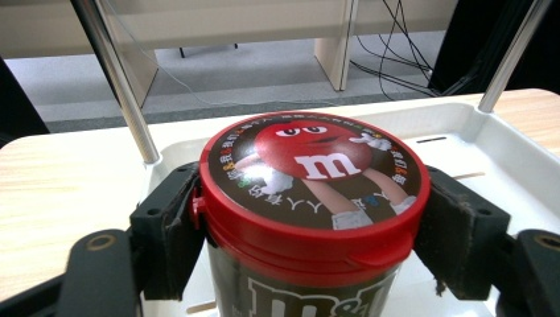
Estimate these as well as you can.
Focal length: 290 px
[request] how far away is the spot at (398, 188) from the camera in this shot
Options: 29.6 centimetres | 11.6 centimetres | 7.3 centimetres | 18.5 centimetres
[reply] 7.3 centimetres
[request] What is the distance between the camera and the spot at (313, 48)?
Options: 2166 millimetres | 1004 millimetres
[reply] 2166 millimetres
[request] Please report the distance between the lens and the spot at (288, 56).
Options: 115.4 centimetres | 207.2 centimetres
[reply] 207.2 centimetres
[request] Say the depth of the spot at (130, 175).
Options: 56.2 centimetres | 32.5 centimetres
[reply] 32.5 centimetres
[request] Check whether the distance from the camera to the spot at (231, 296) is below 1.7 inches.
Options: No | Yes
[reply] No
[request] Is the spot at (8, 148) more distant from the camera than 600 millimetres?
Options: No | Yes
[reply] No
